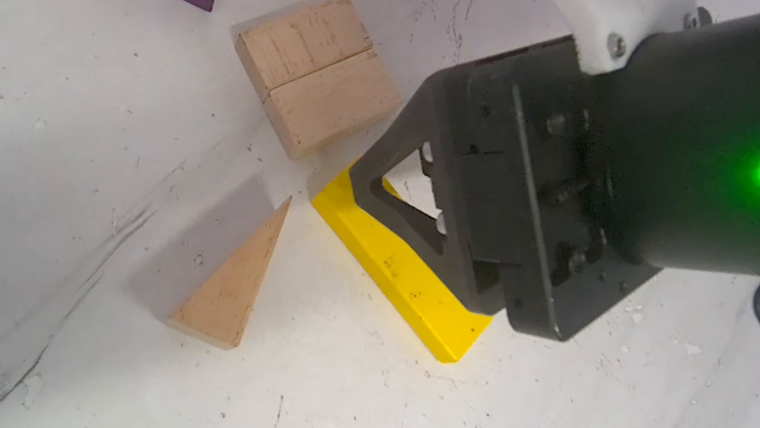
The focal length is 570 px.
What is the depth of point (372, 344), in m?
0.248
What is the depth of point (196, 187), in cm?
24.4
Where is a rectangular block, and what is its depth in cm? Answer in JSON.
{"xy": [346, 96], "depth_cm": 25.9}
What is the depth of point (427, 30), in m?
0.298
